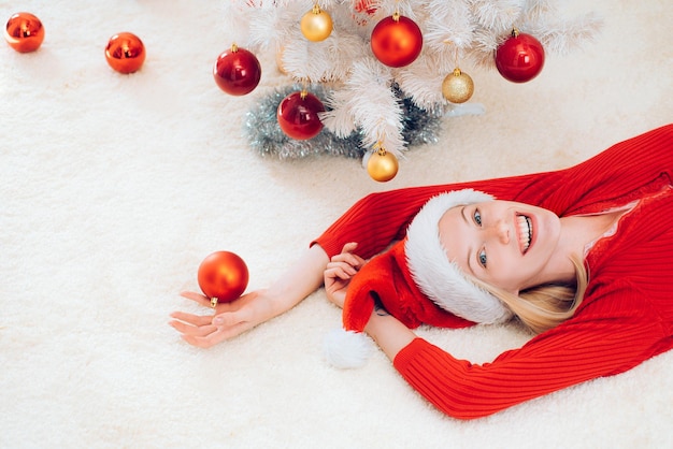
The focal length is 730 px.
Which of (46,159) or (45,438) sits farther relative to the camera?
(46,159)

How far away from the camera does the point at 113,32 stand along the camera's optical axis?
78.2 inches

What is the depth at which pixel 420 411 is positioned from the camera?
1.25m

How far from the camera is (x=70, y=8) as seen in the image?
6.70 feet

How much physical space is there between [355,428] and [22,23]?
1328 mm

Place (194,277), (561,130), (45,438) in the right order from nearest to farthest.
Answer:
1. (45,438)
2. (194,277)
3. (561,130)

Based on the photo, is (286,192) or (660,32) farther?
(660,32)

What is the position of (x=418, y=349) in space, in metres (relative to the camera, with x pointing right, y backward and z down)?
(0.14, -1.26, 0.22)

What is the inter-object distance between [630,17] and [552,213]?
1.00 metres

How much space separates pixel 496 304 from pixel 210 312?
536 millimetres

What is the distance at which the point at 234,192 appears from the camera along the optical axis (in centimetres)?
163

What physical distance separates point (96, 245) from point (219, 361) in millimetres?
396

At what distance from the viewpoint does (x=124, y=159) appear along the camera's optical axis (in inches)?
65.7

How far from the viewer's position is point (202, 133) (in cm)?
174

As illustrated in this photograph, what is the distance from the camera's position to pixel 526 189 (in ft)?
4.90

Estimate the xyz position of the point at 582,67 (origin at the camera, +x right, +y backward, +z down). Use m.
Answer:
(0.65, -1.94, -0.42)

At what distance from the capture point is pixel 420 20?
1479 millimetres

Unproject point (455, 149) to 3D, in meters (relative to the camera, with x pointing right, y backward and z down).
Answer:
(0.28, -1.74, -0.18)

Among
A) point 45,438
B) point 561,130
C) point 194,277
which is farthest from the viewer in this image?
point 561,130

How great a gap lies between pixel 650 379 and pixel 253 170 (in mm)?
927

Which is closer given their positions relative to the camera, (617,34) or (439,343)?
(439,343)

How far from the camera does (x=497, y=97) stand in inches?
73.2

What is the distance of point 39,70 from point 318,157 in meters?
0.76
